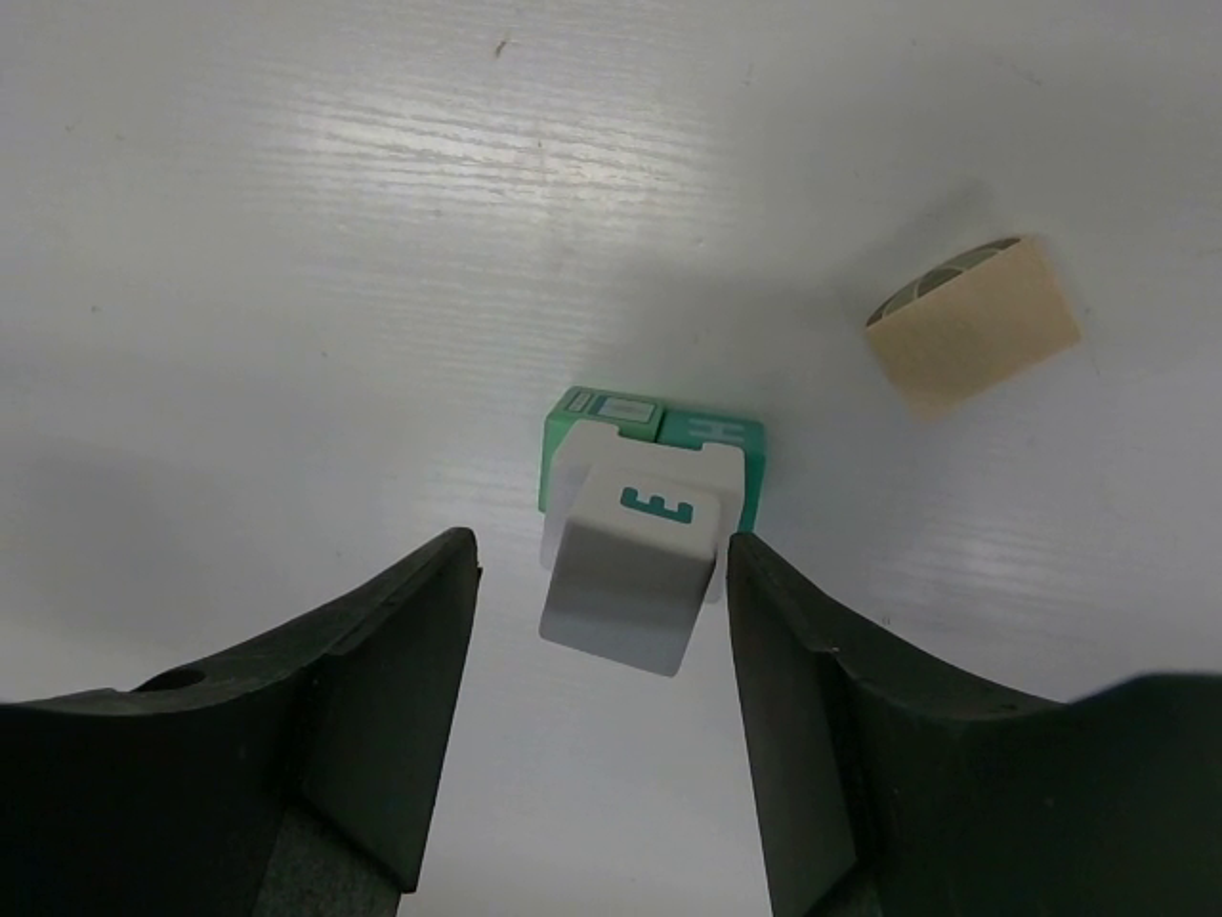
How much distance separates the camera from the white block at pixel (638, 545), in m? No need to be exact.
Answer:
Roughly 0.14 m.
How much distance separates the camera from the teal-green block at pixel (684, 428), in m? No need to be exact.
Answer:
Roughly 0.21 m.
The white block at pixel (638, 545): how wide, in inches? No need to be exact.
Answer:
Roughly 1 in.
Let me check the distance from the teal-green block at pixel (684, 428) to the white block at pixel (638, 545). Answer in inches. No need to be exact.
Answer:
Roughly 3 in.
